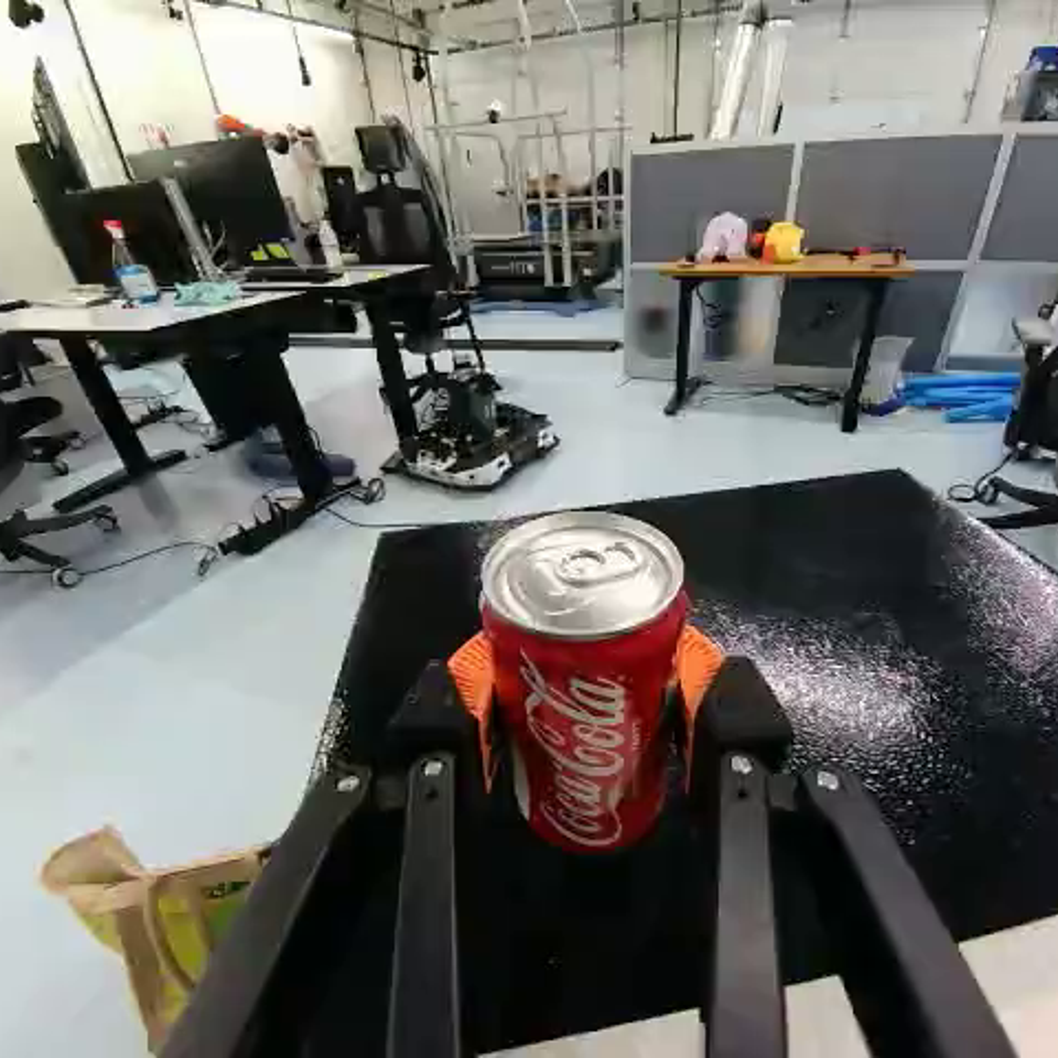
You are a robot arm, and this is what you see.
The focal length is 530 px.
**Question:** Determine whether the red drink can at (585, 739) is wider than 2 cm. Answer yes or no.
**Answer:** yes

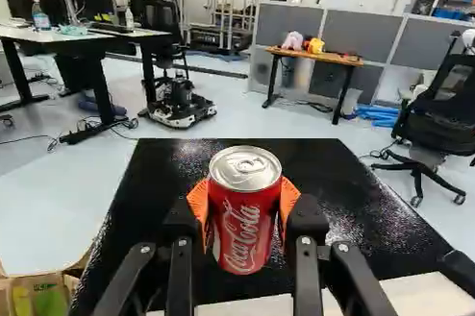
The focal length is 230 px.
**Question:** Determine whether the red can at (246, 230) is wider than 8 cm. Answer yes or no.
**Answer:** no

